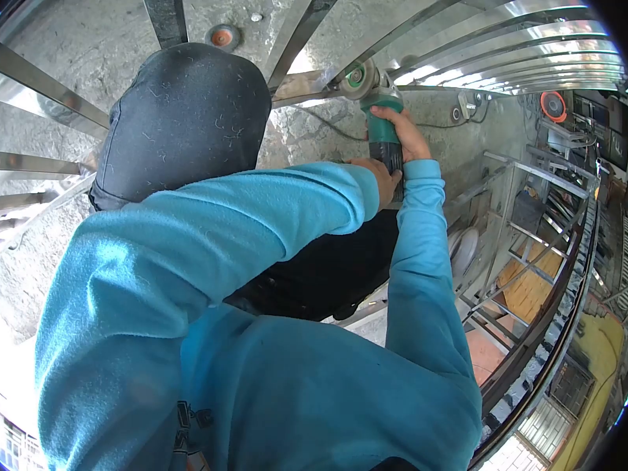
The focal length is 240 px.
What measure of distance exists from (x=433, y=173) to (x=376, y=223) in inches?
6.52

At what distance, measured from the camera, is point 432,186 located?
14.71 inches

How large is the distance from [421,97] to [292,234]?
81.5 centimetres

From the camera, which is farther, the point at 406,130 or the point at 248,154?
the point at 406,130

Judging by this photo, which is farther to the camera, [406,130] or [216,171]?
[406,130]

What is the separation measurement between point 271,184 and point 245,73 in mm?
85

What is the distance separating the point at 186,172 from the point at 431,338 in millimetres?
319

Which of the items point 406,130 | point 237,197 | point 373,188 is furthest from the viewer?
point 406,130

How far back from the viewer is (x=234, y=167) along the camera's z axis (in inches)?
6.67

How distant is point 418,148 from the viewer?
1.222 feet

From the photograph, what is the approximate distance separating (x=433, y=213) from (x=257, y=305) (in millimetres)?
334

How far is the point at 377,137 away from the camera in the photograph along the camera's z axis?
1.294 ft

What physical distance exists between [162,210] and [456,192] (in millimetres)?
1188

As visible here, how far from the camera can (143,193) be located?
0.138m

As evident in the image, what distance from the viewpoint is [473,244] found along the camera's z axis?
3.788 feet

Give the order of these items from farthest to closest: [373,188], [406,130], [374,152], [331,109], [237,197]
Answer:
[331,109] → [374,152] → [406,130] → [373,188] → [237,197]

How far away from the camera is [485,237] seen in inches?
57.21

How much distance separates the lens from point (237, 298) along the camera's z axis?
0.364 m

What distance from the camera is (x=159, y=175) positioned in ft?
0.444

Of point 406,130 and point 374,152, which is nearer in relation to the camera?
point 406,130

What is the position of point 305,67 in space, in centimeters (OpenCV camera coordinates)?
(-1.5, -44.6, 52.8)

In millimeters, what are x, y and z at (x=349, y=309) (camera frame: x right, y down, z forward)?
(77, 159, 501)

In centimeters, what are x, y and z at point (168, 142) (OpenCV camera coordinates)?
(-9.0, -5.9, 12.4)
